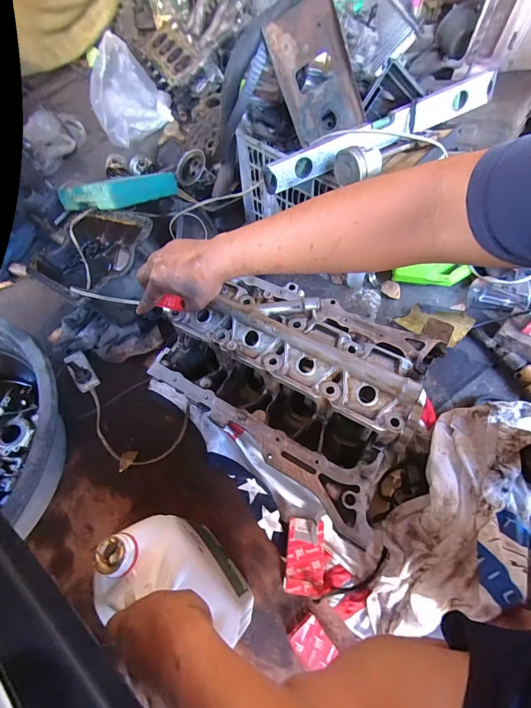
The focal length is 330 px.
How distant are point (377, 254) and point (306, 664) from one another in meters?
0.600

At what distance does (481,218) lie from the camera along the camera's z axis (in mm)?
246

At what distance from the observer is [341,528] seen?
1.311 feet

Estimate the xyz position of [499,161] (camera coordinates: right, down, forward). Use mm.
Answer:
(165, -136, 235)

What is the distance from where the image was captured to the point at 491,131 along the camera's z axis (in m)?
0.911

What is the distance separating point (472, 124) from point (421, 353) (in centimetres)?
80.9

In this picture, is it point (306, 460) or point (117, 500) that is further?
point (117, 500)

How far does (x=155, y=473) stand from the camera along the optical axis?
0.659 m

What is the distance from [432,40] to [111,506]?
178.2cm

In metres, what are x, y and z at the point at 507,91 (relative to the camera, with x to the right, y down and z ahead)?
(0.648, -0.703, 0.891)

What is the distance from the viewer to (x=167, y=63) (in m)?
1.238

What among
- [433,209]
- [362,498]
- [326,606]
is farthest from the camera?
[326,606]

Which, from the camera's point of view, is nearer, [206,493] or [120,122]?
[206,493]

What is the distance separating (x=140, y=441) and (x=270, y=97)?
0.856 metres

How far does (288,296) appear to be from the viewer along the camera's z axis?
0.566 meters

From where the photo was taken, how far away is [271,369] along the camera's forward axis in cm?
44.2

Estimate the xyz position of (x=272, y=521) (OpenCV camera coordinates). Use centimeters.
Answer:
(1.3, 30.0, 59.6)

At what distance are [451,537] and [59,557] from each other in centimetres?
66.7

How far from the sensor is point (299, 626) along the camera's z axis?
1.741 ft

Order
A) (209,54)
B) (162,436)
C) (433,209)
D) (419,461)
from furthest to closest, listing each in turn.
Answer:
(209,54) > (162,436) > (419,461) > (433,209)

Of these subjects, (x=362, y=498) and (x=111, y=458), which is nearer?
(x=362, y=498)

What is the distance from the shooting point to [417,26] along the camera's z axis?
1.009 metres

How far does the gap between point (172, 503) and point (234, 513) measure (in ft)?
0.383
